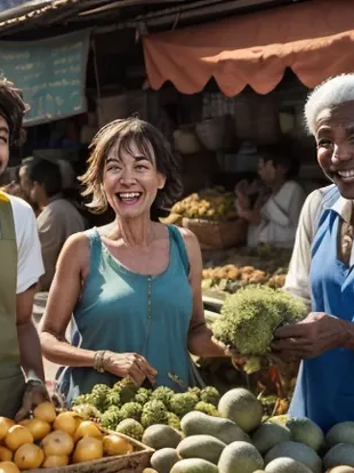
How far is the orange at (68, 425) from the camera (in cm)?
262.5
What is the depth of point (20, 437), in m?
2.508
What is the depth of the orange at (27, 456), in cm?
243.0
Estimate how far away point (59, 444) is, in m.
2.502
